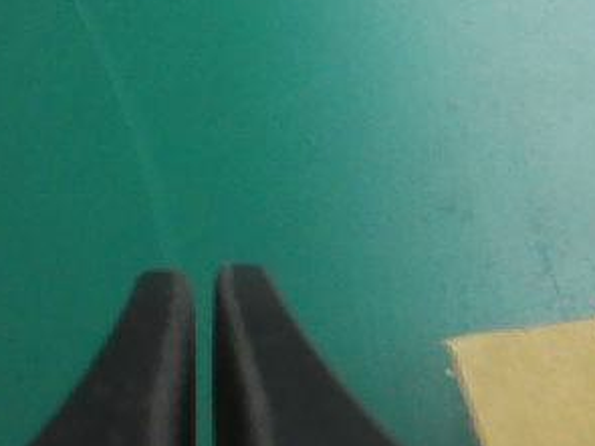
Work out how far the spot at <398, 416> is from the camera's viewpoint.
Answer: Roughly 16.0 inches.
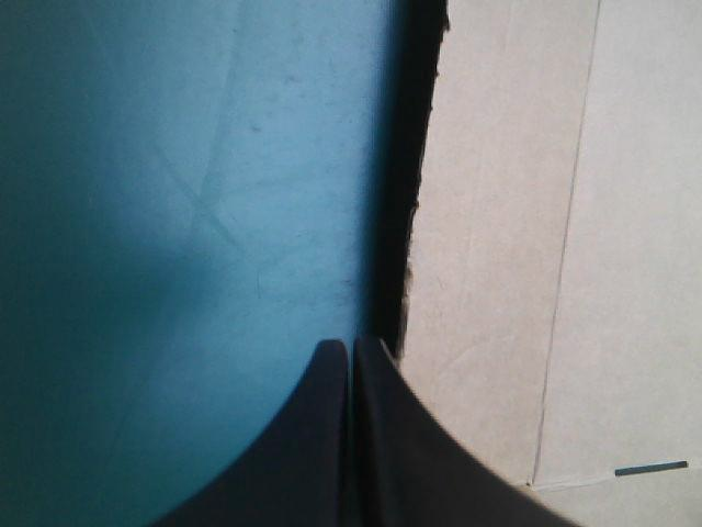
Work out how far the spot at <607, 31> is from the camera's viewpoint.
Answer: Roughly 10.5 inches.
